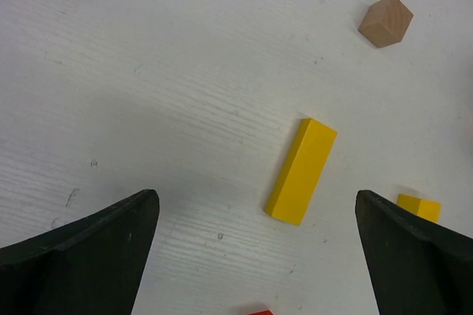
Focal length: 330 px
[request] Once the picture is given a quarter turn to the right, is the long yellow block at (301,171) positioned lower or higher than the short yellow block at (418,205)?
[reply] higher
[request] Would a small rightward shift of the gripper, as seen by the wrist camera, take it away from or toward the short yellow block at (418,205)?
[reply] toward
